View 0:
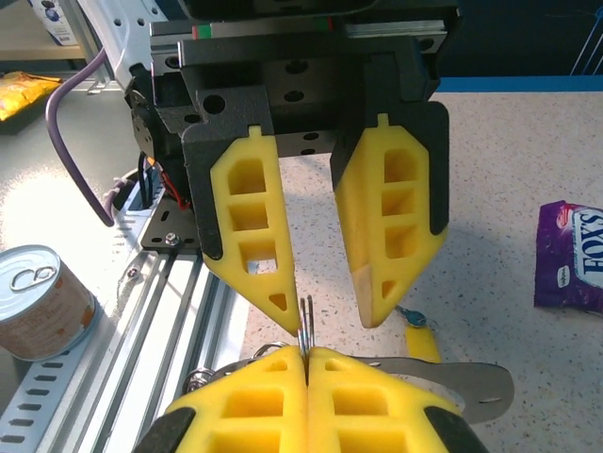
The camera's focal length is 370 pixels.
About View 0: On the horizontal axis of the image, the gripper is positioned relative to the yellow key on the left.
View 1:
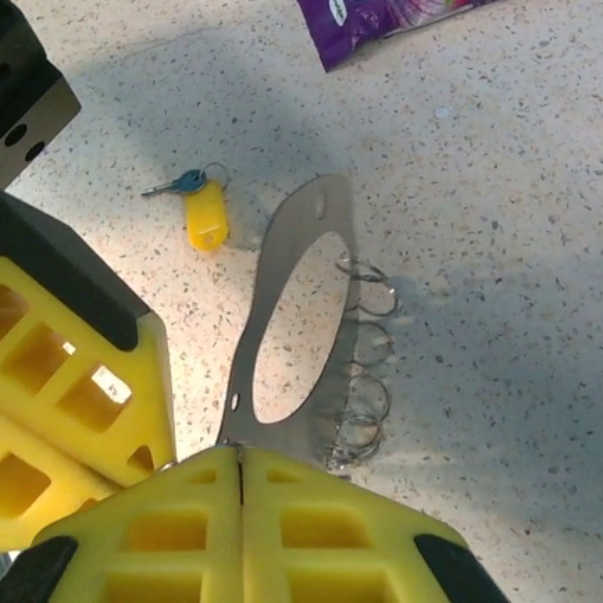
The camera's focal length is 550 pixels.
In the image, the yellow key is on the left.
